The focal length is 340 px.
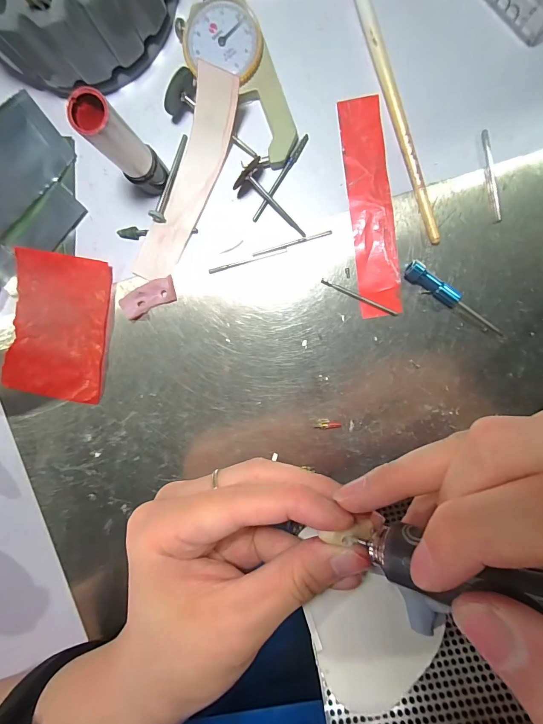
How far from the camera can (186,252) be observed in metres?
0.186

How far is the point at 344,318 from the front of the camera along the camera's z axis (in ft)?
0.602

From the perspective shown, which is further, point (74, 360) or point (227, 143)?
point (74, 360)

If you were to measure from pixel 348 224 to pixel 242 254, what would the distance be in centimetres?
5.8

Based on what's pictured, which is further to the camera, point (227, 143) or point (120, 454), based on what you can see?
point (120, 454)

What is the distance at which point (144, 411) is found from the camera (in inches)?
7.78

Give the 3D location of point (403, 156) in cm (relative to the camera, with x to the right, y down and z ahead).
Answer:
(6.7, -10.3, 16.9)

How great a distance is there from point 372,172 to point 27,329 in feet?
0.686

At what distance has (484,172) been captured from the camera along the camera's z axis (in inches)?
6.68

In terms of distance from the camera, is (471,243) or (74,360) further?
(74,360)

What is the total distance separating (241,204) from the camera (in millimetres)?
181

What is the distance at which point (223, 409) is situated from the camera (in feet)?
0.637

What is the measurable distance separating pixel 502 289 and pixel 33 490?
0.974 feet

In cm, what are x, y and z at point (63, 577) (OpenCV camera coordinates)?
(-13.3, 13.8, 21.6)

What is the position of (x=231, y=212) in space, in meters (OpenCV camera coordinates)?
(-0.022, -0.081, 0.183)

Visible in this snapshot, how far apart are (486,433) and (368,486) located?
0.162 feet

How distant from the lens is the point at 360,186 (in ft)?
0.566

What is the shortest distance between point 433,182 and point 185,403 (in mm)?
178

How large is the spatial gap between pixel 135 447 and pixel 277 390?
0.302 feet

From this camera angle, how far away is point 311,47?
169 mm

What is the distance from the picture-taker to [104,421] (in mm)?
200
